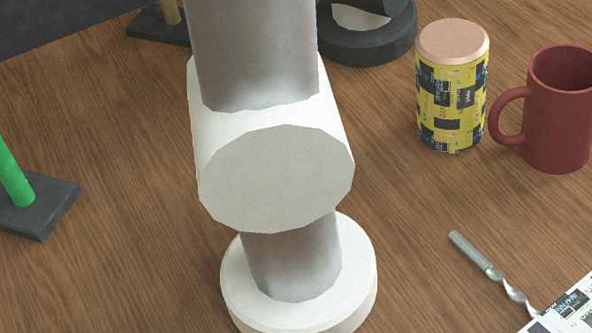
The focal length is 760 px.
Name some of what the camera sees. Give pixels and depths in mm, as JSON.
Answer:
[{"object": "mug", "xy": [556, 112], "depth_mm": 657}, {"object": "can", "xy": [451, 84], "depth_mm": 676}]

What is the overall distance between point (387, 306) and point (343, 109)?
9.67 inches

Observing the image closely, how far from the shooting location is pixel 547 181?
2.327 feet

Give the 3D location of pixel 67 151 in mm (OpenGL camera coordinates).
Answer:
(-243, 16, -823)

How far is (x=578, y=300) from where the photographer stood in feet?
1.689

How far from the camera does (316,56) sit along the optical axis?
467mm

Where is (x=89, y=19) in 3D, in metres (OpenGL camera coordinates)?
(-0.259, 0.184, -0.965)

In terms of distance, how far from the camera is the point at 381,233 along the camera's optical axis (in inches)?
27.35

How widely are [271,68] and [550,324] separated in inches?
9.99

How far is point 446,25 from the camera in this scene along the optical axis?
691 mm

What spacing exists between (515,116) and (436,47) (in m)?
0.150

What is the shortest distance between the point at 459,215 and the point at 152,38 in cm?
44.7

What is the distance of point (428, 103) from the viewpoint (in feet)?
2.320

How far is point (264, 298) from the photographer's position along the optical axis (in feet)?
2.044

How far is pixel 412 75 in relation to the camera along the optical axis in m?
0.833
